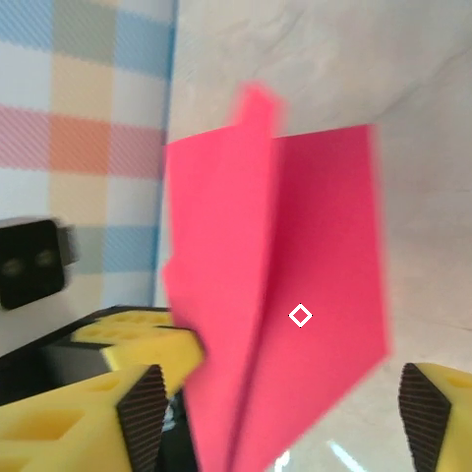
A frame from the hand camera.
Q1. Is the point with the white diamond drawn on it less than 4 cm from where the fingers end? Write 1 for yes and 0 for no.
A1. 0

